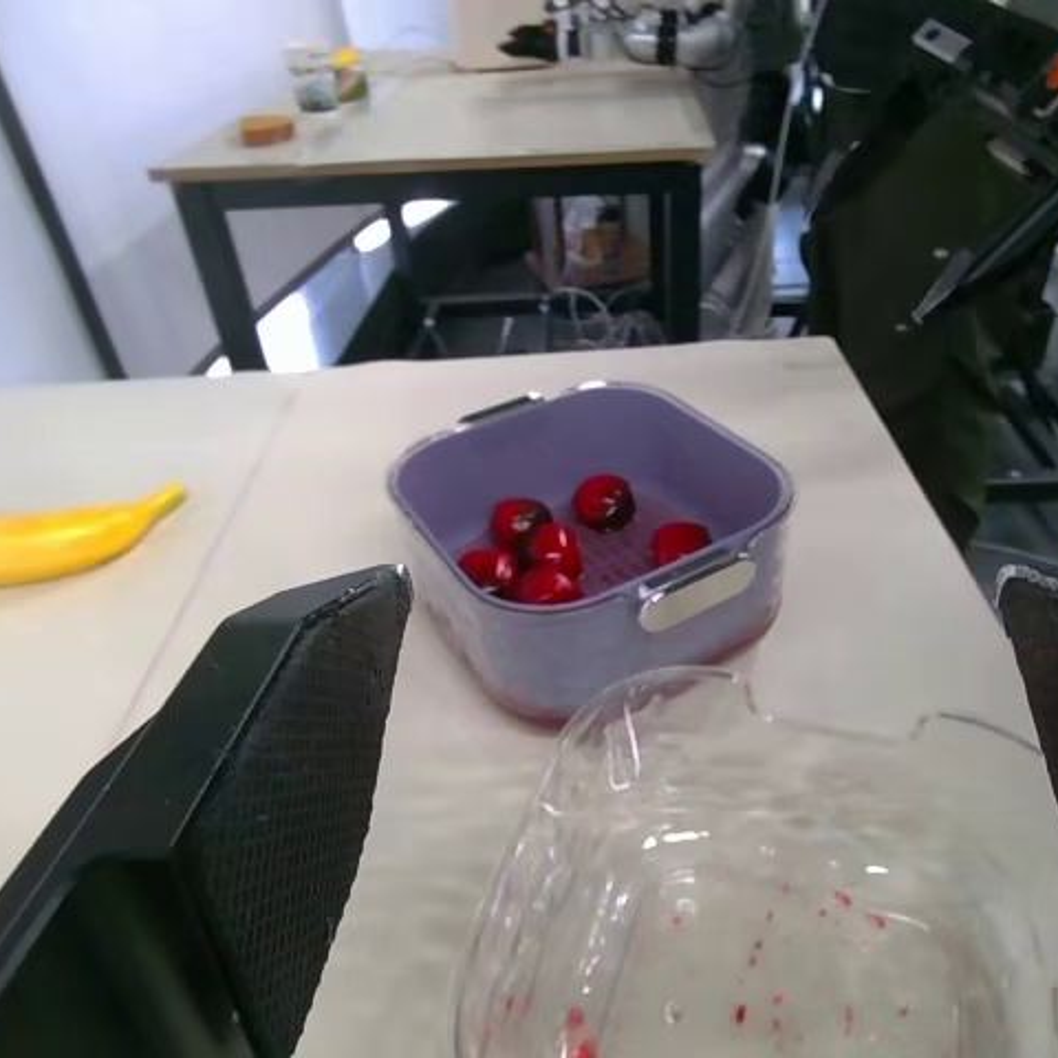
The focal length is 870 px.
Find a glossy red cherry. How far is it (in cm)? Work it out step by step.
Position in the image: (607, 505)
Edge pixels: (574, 503), (635, 503)
Size in the image = 635 − 574 = 61 px
Actual size ≈ 3.1 cm
Distance from the camera = focal length × actual size / size in the image = 870 × 3.1 / 61 = 44.2 cm
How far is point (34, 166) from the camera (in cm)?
103.6
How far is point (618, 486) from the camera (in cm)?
44.8
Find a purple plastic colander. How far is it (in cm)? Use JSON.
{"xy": [543, 660], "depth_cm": 32.2}
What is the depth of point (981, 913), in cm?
28.9
